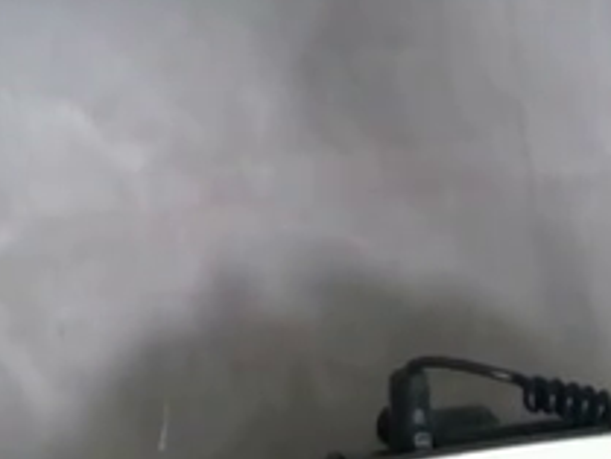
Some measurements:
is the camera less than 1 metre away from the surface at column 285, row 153 yes
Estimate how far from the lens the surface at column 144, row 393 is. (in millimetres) It's about 763 millimetres away.
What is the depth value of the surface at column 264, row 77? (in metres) Depth: 0.797 metres.
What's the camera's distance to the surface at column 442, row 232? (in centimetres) It's 81.7 centimetres away.
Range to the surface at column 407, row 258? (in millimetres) 810 millimetres or so.
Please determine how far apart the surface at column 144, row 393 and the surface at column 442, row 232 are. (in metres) They're about 0.282 metres apart.
